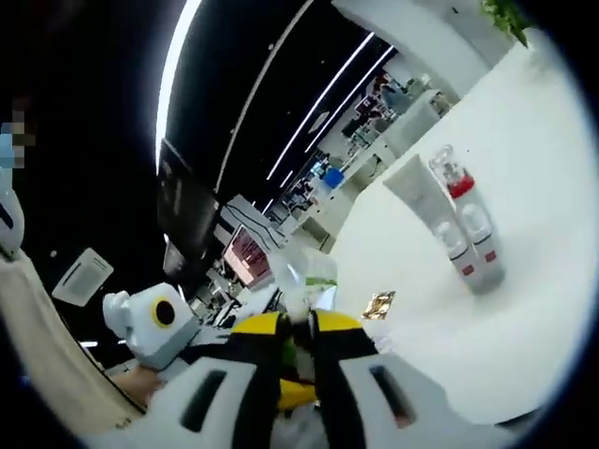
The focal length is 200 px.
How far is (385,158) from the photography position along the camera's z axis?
2.156 meters

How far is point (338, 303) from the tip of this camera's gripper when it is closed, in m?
0.407

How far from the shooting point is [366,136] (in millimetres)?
4079

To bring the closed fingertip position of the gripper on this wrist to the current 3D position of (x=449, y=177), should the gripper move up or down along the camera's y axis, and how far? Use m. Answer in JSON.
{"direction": "up", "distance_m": 0.109}

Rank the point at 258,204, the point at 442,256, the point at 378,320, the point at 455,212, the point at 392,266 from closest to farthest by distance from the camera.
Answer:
the point at 455,212 < the point at 442,256 < the point at 378,320 < the point at 392,266 < the point at 258,204

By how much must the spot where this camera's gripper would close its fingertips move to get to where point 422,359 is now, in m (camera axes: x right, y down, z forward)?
(0.151, 0.120, 0.043)

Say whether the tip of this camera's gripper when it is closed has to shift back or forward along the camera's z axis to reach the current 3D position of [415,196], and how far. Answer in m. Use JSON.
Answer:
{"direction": "forward", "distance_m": 0.083}

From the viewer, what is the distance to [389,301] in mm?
326

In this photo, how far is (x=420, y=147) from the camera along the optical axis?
0.784 metres

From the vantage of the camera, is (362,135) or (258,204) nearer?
(362,135)

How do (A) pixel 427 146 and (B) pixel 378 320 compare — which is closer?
(B) pixel 378 320

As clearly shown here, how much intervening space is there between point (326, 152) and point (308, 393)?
5651mm

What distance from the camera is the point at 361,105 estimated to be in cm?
407.0

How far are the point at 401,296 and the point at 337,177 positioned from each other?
2.963 metres

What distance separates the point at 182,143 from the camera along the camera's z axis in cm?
228.2

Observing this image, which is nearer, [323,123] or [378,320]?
[378,320]

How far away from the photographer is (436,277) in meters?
0.258

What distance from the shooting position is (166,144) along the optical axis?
524 mm

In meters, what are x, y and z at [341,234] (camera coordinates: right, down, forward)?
(0.216, 0.050, 0.962)

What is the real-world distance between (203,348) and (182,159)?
1.861ft

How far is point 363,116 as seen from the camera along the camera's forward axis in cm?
414.5

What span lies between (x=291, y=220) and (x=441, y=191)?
4.019 metres

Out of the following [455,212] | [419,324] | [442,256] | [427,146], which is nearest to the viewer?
[455,212]

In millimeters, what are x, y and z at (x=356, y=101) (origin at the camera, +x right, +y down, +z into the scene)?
(1548, -3255, 4315)

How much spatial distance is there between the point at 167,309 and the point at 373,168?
13.588 feet

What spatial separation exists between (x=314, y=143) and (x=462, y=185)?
5.425 metres

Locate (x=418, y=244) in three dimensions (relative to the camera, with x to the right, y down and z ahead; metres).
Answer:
(0.264, 0.044, 0.369)
